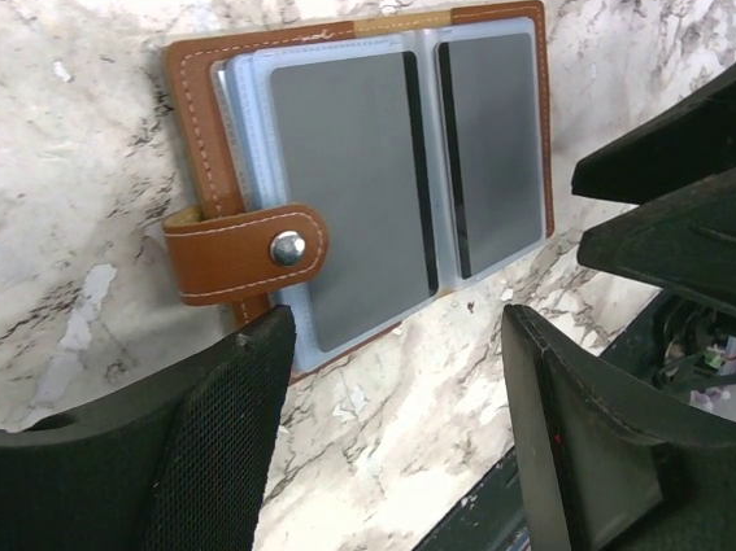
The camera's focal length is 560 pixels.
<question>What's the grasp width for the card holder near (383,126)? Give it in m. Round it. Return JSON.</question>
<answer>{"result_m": 0.10}</answer>
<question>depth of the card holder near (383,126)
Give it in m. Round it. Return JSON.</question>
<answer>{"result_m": 0.18}</answer>
